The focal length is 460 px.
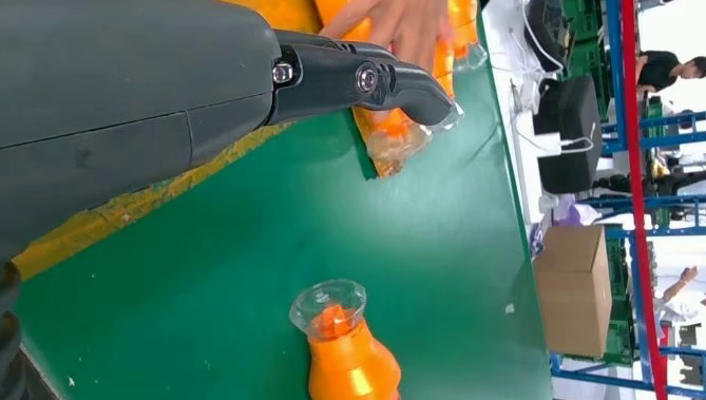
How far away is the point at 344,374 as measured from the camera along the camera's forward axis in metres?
0.355

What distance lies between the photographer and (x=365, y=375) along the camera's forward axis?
0.361 m

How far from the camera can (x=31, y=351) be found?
214 millimetres

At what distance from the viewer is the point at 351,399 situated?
35.6 cm
